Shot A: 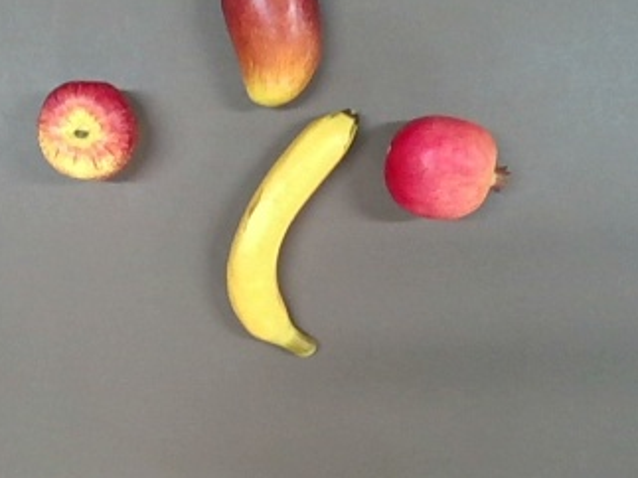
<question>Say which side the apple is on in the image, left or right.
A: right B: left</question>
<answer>B: left</answer>
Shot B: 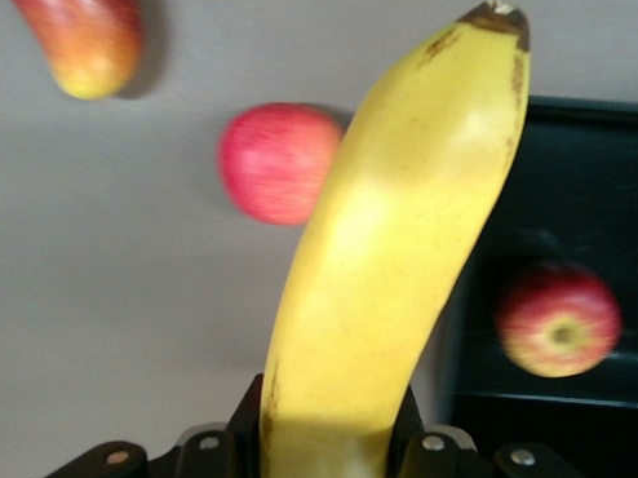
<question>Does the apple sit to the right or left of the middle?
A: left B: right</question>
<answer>B: right</answer>
